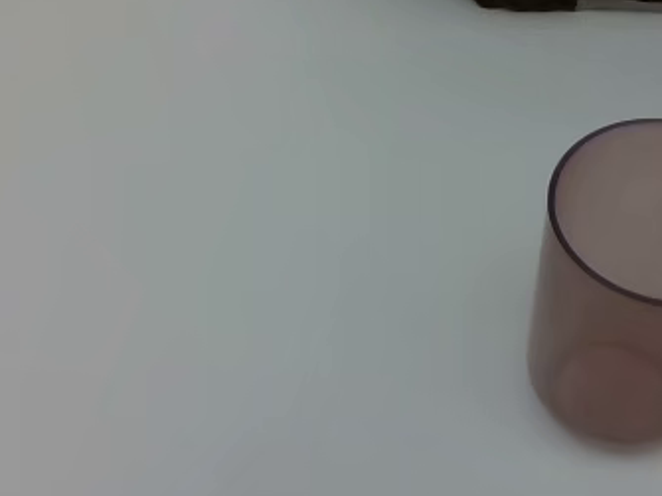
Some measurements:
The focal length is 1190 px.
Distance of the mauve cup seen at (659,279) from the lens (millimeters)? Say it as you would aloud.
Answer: Three hundred seventy-seven millimetres
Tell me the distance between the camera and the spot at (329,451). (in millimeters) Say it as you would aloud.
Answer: Three hundred ninety millimetres
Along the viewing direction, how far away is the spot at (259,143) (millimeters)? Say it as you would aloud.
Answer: Four hundred seventy-eight millimetres
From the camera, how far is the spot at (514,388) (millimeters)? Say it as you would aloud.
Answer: Four hundred three millimetres
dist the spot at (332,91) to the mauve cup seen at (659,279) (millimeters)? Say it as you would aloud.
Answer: One hundred seventy-four millimetres
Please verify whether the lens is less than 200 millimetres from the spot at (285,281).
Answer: Nope
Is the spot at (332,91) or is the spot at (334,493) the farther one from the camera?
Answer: The spot at (332,91)
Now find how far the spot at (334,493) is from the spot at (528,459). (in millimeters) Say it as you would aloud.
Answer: Sixty-four millimetres
